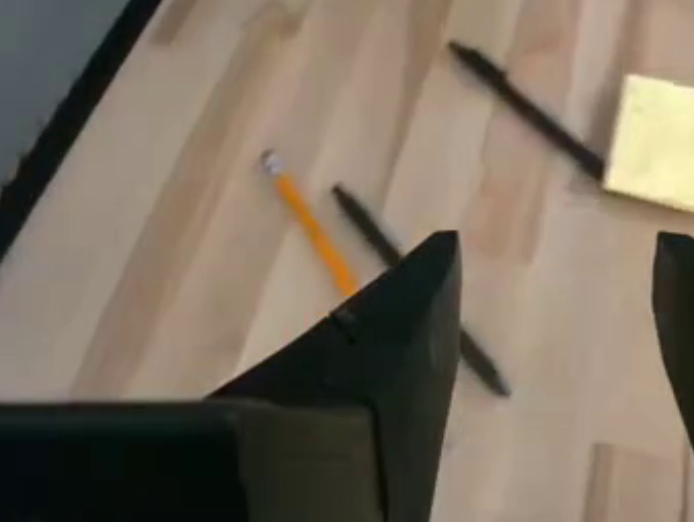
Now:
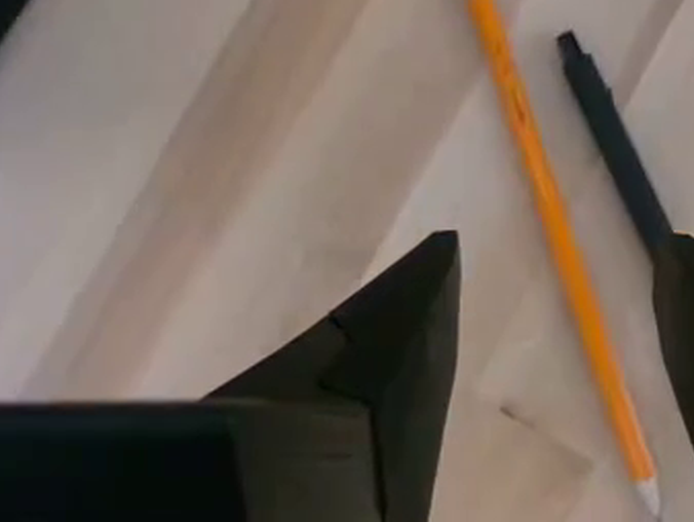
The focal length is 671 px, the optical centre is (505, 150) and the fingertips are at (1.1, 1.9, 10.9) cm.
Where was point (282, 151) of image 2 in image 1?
[178, 295]
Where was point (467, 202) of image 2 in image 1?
[298, 291]
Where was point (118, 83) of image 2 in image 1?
[67, 285]
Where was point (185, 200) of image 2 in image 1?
[120, 339]
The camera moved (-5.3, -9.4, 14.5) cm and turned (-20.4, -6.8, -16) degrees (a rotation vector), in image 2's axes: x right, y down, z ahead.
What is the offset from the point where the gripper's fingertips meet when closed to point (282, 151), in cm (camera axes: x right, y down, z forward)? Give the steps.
Same point in image 1: (178, 295)
Lens distortion: small
Corrected for the turn = (178, 295) rotated by (20.4, 6.8, 16) degrees = (276, -27)
Parallax in y = -27 - 151 = -178 px
Pixels from centre = -27 - 150 = -177 px
Depth = (focal length * move down - pixels from centre * move ahead) / parallax = (671 * (-9.4) - (-177) * 14.5) / (-178) = (-6307.4 - (-2566.5)) / (-178) = -3740.9 / (-178) = 21.0 cm
Right of the camera = (x - centre x) * depth / focal length = (282 - 505) * 21.0 / 671 = -7.0 cm
Down from the camera = (y - centre y) * depth / focal length = (151 - 150) * 21.0 / 671 = 0.0 cm
From the fingertips = (right, down, depth) - fingertips = (-7.0, 0.0, 21.0) - (1.1, 1.9, 10.9) = (-8.1, -1.9, 10.1) cm
If I closed now, would that point be between the fingertips? no
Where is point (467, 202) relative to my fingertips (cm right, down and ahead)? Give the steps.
Same point in image 1: (298, 291)
Lens distortion: small
Corrected for the turn = (298, 291) rotated by (20.4, 6.8, 16) degrees = (385, 1)
Parallax in y = 1 - 202 = -201 px
Pixels from centre = 1 - 150 = -149 px
Depth = (focal length * move down - pixels from centre * move ahead) / parallax = (671 * (-9.4) - (-149) * 14.5) / (-201) = (-6307.4 - (-2160.5)) / (-201) = -4146.9 / (-201) = 20.6 cm
Right of the camera = (x - centre x) * depth / focal length = (467 - 505) * 20.6 / 671 = -1.2 cm
Down from the camera = (y - centre y) * depth / focal length = (202 - 150) * 20.6 / 671 = 1.6 cm
From the fingertips = (right, down, depth) - fingertips = (-1.2, 1.6, 20.6) - (1.1, 1.9, 10.9) = (-2.3, -0.3, 9.7) cm
If I closed now, would that point be between the fingertips? no
